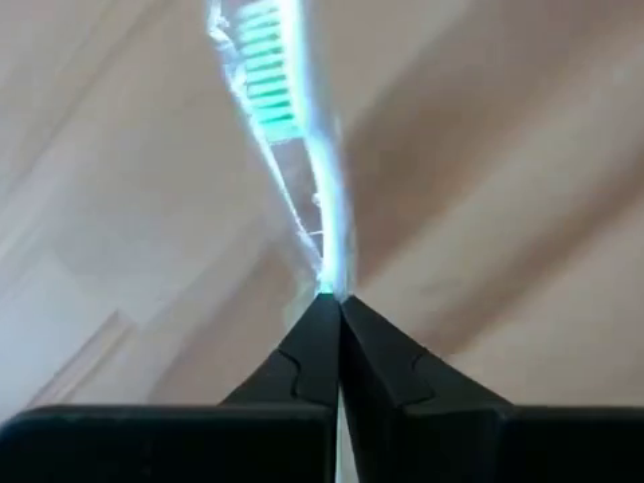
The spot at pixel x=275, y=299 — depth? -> 15.2 centimeters
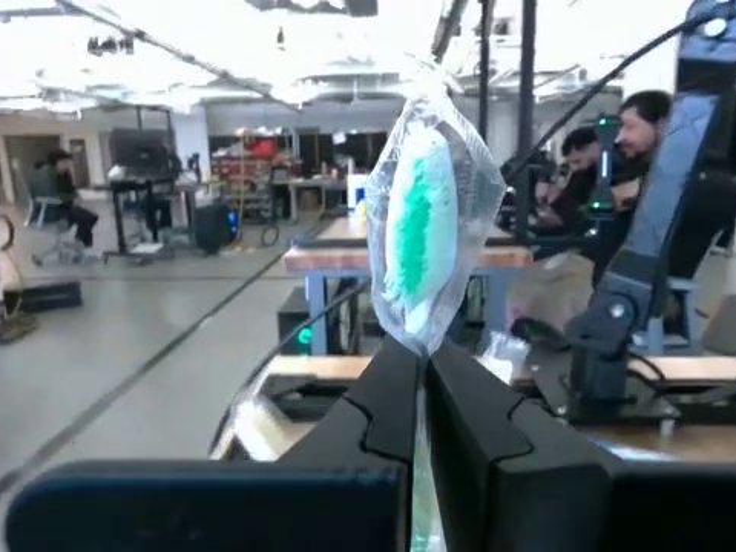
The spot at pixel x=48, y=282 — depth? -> 373.5 centimeters
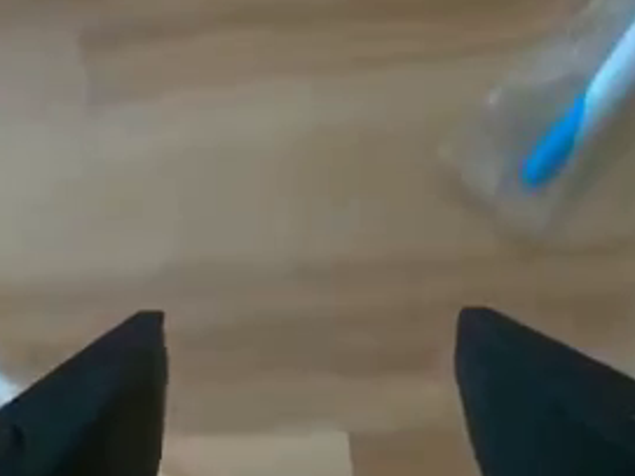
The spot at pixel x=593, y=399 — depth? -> 7.9 centimeters
